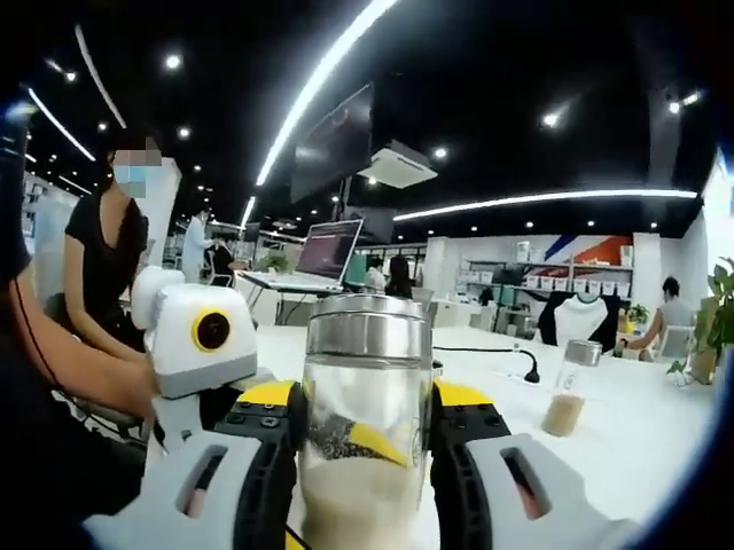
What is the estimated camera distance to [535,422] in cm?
22.3

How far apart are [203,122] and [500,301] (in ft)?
17.699

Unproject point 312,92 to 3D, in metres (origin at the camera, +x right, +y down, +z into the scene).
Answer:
(-0.489, -1.719, 1.764)

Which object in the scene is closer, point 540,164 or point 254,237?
point 540,164

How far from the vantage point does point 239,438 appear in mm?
53

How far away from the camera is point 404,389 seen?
0.078 m

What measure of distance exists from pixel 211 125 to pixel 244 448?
4264mm

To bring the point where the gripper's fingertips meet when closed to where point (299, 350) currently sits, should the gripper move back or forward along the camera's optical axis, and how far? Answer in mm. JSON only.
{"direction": "forward", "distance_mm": 338}

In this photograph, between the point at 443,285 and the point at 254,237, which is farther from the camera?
the point at 443,285

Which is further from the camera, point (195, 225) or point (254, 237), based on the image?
point (254, 237)

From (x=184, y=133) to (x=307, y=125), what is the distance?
231.9cm

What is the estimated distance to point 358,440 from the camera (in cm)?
7.1

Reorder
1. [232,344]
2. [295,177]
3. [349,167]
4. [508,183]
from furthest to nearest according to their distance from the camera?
1. [508,183]
2. [295,177]
3. [349,167]
4. [232,344]

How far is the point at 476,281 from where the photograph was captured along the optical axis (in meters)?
5.337

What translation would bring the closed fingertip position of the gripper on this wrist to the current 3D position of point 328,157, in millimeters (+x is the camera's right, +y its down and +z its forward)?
(-147, -498, 704)

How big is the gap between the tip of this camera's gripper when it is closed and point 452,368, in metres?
0.418

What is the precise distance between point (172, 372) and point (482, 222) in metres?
6.290

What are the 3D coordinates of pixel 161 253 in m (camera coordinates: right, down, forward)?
(-4.210, -0.435, 3.690)

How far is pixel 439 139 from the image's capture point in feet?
9.186

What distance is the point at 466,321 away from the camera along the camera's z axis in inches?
132.26

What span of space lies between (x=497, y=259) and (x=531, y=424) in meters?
5.753

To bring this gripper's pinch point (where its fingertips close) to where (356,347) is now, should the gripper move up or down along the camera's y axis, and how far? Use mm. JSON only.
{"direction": "up", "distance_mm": 31}

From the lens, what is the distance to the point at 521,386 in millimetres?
360

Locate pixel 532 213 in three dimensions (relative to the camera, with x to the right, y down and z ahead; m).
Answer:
(3.645, -1.327, 4.215)

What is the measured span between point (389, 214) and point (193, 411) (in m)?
2.236

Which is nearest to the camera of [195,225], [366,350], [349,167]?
[366,350]

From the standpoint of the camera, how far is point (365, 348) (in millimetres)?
79
